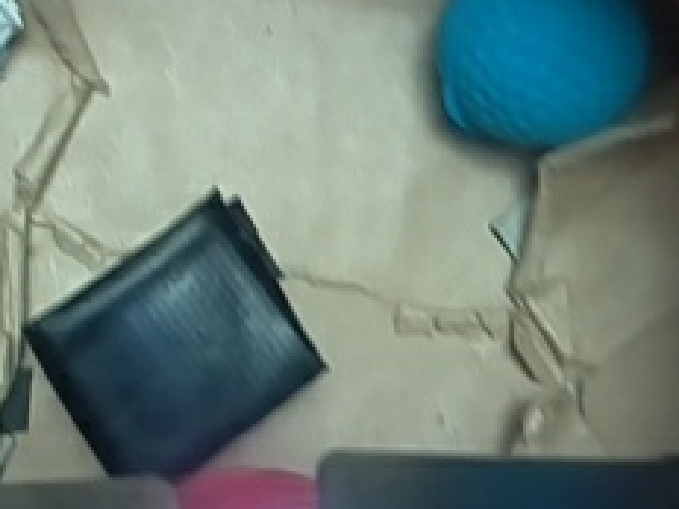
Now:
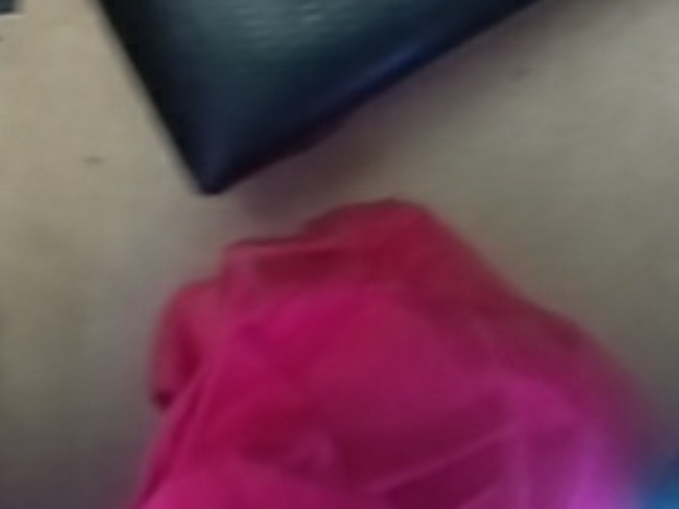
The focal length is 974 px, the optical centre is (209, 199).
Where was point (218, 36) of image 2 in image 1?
[139, 454]
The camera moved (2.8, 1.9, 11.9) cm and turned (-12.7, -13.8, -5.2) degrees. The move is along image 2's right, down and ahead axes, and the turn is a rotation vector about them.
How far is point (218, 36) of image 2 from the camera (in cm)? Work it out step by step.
Same point in image 1: (139, 454)
Lens distortion: small
With the camera's turn undone = (139, 454) rotated by (12.7, 13.8, 5.2) degrees = (362, 237)
Parallax in y = 237 - 36 = 201 px
Pixels from centre = 237 - 199 = 38 px
Depth = (focal length * move down - pixels from centre * move ahead) / parallax = (974 * 1.9 - 38 * 11.9) / 201 = (1850.6 - 452.2) / 201 = 1398.4 / 201 = 7.0 cm
